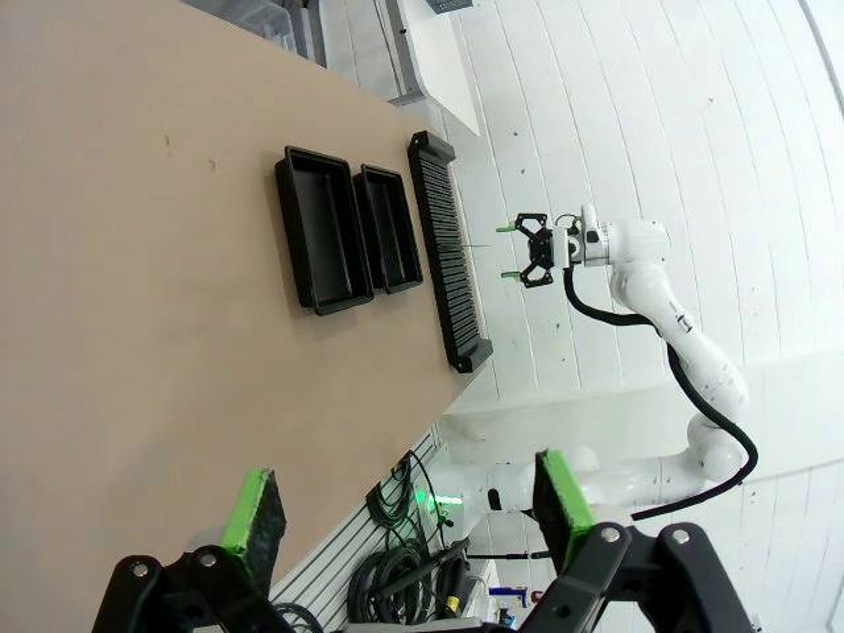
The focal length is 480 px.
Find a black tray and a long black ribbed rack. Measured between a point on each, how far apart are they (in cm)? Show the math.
Black tray: pixel (321, 214), depth ≈ 57.6 cm
Long black ribbed rack: pixel (429, 152), depth ≈ 90.0 cm
Difference in the image plane ≈ 24.5 cm
Depth difference = 90.0 − 57.6 = 32.4 cm
Straight-line distance = √(difference in the image plane² + depth difference²) = √(24.5² + 32.4²) = 40.6 cm
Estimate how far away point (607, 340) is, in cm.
195.1
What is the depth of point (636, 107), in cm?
170.3
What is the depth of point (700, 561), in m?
0.087
